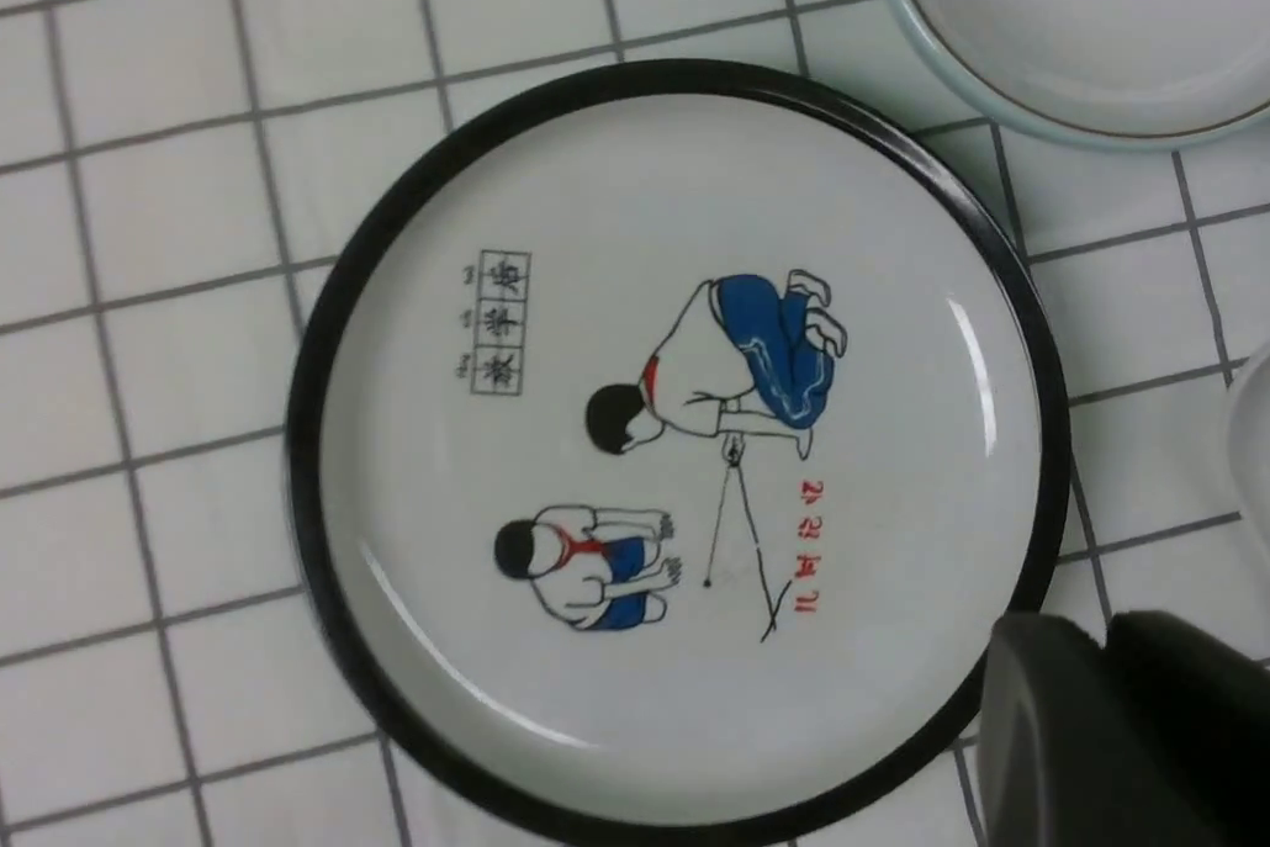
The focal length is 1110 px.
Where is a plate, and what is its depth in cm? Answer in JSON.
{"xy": [677, 419], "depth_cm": 28.0}
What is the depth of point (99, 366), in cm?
27.6
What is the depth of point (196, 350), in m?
0.277
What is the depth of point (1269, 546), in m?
0.292
